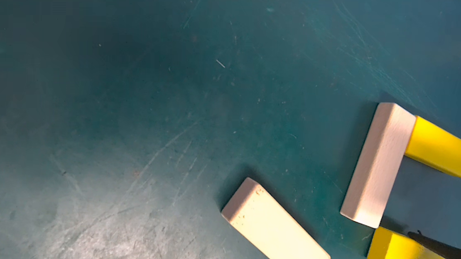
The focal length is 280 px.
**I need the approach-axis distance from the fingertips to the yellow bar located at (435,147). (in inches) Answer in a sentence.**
Depth-wise, along the approach, the yellow bar located at (435,147) lies in front of the fingers by 4.8 in.

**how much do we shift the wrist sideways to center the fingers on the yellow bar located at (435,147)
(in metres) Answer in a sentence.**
Lining my fingers up with the yellow bar located at (435,147) takes a sideways move of 0.185 m to the right.

